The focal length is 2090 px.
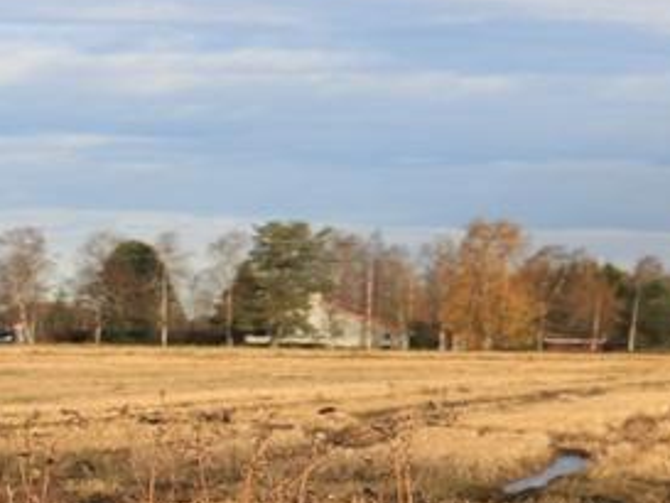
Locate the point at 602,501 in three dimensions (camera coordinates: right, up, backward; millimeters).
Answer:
(2904, -2721, -22507)

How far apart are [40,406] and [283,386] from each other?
49.2 feet

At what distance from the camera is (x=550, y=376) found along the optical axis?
249 feet

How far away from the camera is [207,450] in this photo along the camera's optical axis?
6.26 meters

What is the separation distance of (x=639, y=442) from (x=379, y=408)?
10849 millimetres

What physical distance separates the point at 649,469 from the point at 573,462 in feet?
12.8

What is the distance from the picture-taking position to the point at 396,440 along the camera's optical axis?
24.9 feet

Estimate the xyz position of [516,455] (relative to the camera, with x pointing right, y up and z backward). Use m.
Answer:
(2.62, -2.94, -29.99)

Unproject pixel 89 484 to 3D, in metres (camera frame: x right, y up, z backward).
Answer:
(-2.62, -2.50, -22.68)

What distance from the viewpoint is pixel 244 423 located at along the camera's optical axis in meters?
32.8

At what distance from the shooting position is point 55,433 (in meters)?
29.8

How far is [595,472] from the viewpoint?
27.0 m

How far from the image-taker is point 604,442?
35.4 meters

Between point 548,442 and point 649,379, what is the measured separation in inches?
1727

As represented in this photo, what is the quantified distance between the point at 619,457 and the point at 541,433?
6307 millimetres

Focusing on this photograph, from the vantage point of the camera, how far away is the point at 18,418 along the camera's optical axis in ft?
128

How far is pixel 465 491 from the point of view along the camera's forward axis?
24159 millimetres
